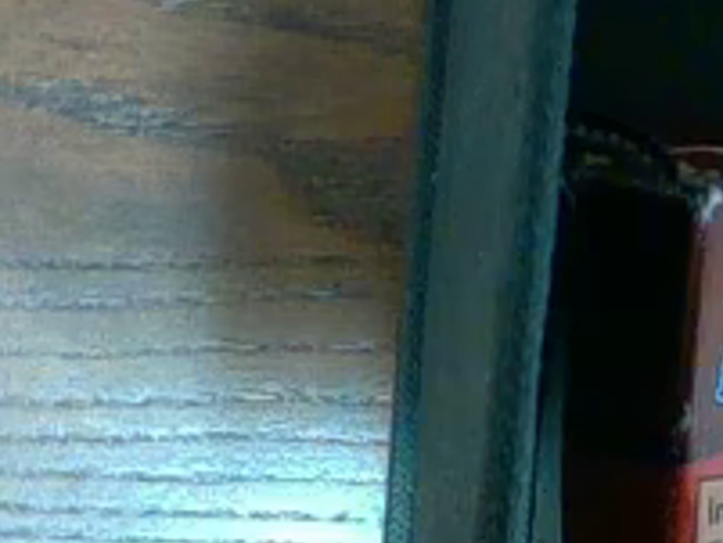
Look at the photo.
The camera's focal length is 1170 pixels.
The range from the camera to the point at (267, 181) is 136 millimetres.
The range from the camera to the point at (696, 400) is 93 millimetres.
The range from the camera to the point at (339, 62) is 134 millimetres.
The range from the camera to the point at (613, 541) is 100 millimetres.
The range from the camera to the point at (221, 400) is 140 millimetres.
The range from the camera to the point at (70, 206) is 137 millimetres.
